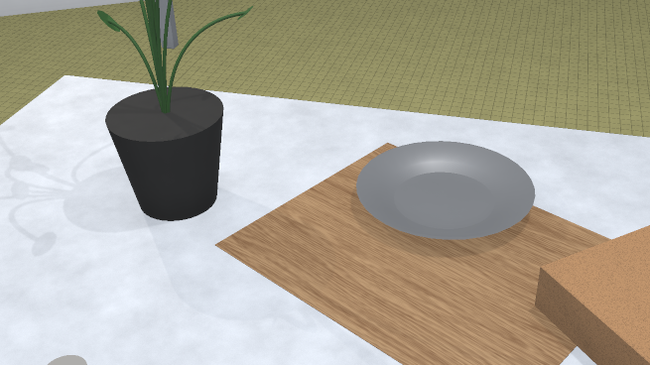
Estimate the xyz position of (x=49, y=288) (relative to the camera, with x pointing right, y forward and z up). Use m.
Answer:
(-0.289, 0.844, -0.111)

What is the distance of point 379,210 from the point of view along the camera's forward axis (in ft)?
2.991

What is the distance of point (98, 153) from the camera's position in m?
1.074

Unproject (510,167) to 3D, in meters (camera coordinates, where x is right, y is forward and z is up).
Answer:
(0.230, 0.973, 0.019)

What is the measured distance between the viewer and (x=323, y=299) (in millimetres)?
813

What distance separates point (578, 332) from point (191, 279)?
1.302 feet

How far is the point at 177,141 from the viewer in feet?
2.824

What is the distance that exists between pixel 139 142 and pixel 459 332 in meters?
0.392

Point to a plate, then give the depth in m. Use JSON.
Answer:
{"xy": [446, 189], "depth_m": 0.964}

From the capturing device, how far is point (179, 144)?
864 millimetres

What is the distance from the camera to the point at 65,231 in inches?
36.51

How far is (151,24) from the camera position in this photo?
33.38 inches

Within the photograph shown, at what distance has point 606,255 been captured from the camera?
773 millimetres

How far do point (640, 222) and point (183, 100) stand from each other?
21.68 inches

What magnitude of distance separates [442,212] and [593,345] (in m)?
0.259
